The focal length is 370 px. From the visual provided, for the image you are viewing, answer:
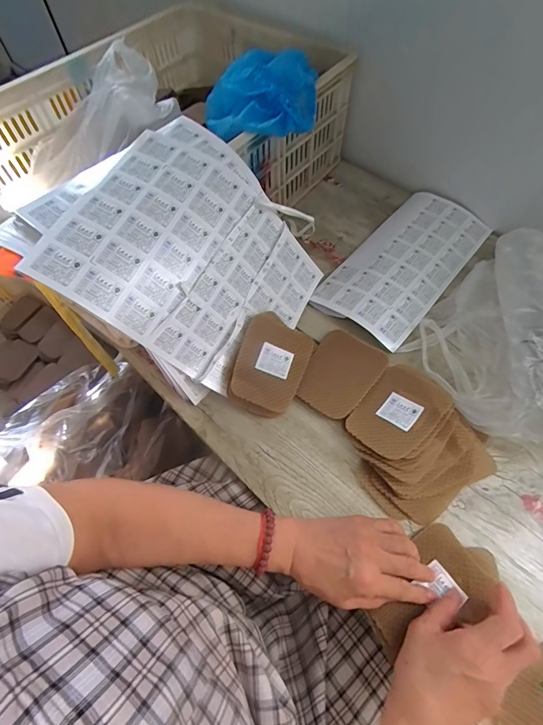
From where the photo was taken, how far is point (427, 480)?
43.2 centimetres

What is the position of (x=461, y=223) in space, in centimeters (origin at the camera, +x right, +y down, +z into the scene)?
(34.5, -25.3, 66.9)

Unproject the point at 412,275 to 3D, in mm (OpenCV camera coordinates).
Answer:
(229, -141, 598)

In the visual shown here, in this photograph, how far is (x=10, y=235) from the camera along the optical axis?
42.4 cm

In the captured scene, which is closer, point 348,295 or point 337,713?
point 337,713

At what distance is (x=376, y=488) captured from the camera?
0.444 metres

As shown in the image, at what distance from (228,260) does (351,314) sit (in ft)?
0.660

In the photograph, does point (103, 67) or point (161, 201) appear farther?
point (103, 67)

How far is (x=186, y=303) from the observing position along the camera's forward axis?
453mm

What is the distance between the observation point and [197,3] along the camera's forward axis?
0.829m

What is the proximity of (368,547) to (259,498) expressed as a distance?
0.140 metres

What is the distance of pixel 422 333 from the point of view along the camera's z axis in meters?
0.547

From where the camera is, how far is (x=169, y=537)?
1.163 feet

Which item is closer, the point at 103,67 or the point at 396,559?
the point at 396,559

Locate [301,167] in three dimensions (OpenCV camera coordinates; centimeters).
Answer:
(5.8, -37.6, 71.1)

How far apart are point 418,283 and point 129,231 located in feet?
1.428

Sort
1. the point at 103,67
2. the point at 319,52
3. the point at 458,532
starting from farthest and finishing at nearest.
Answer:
the point at 319,52 > the point at 103,67 > the point at 458,532

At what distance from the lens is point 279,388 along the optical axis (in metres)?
0.499

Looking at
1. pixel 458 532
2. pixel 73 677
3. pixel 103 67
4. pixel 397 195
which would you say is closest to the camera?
pixel 73 677

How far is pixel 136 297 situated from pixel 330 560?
346mm

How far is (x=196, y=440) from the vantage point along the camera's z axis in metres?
0.774

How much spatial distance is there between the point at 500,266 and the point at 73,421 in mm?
775

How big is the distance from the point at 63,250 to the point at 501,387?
0.547 meters
